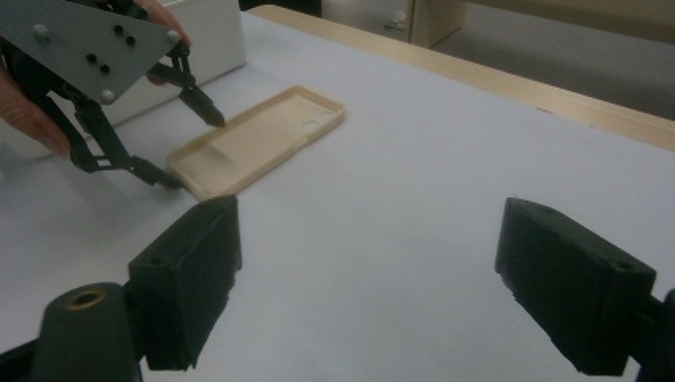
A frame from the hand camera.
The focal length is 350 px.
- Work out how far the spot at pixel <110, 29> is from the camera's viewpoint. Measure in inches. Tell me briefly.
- The spot at pixel <110, 29> sits about 7.6 inches away.
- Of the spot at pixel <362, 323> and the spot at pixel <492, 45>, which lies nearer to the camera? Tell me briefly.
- The nearer one is the spot at pixel <362, 323>.
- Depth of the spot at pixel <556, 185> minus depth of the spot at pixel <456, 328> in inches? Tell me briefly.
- It's 2.8 inches farther away.
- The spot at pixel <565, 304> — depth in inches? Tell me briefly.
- It's about 3.0 inches away.
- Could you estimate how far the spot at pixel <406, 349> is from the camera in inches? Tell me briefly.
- The depth is 7.8 inches.
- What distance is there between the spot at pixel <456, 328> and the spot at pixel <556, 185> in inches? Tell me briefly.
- The distance is about 6.0 inches.
